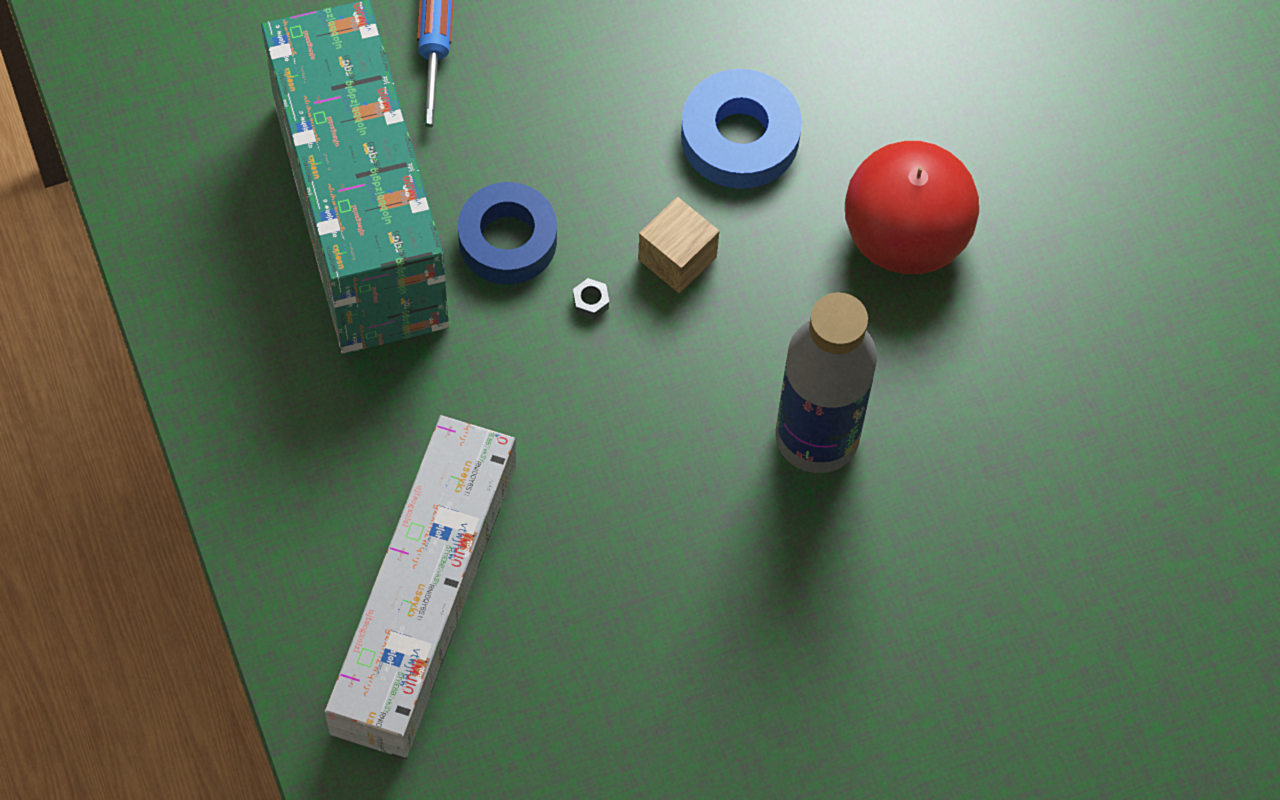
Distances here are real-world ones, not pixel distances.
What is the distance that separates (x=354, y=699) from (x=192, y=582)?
30.42 inches

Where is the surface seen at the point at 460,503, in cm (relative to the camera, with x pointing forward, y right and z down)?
(164.7, -9.9, 5.7)

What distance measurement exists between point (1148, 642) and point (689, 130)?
1.322ft

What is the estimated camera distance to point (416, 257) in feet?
5.42

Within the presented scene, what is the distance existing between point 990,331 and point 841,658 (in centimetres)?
22.3

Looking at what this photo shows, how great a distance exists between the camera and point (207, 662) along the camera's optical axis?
231.7cm

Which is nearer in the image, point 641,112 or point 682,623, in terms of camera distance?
point 682,623

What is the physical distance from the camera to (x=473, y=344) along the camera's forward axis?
68.22 inches

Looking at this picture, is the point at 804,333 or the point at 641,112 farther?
the point at 641,112

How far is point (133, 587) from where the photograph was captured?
2.34 metres

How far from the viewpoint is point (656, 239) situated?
1727 millimetres

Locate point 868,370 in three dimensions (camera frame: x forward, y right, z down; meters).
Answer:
(1.610, 0.123, -0.016)

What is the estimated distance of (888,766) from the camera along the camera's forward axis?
163.1 centimetres

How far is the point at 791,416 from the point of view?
5.434 ft

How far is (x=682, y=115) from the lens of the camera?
1.78 metres

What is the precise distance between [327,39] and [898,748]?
51.3 cm

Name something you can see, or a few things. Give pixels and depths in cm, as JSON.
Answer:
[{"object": "box", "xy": [356, 176], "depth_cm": 167.1}]
